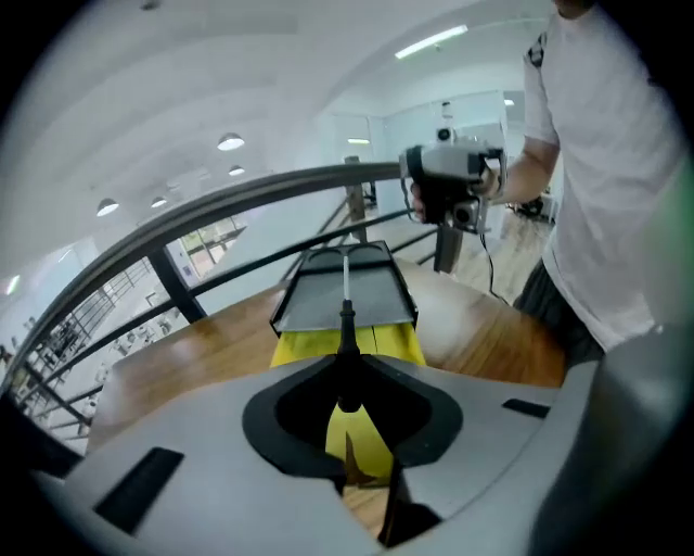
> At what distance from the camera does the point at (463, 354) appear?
Somewhere near 22.3 cm.
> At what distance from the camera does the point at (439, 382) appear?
Somewhere near 6.2 cm.
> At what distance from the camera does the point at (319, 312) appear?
Somewhere near 27.8 cm.
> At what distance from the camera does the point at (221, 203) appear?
Somewhere near 36.9 cm.
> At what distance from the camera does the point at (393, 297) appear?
Somewhere near 27.9 cm.
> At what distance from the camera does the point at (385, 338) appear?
Somewhere near 28.0 cm.
